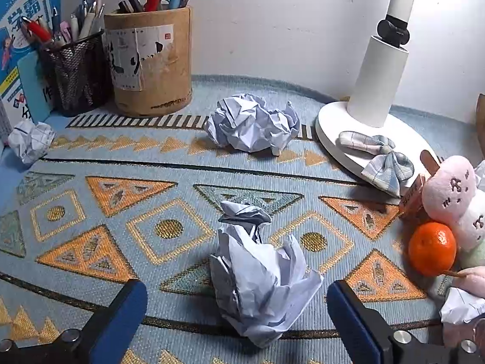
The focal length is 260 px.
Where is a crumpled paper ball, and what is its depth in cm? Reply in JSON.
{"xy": [263, 285], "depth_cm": 10.4}
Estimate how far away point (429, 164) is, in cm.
14.4
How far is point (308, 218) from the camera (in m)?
0.187
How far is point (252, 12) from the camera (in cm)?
24.5
